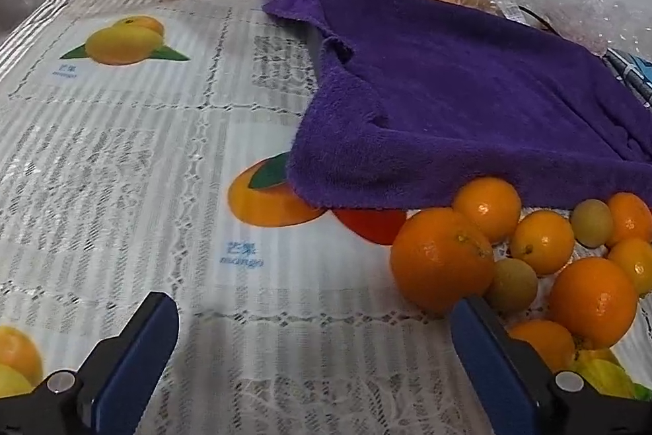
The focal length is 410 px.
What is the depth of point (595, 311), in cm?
13.0
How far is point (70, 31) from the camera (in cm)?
24.8
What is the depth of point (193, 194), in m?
0.171
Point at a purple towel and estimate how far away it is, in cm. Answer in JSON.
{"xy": [433, 96], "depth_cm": 26.1}
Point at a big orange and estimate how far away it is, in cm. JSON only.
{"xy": [440, 260], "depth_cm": 13.8}
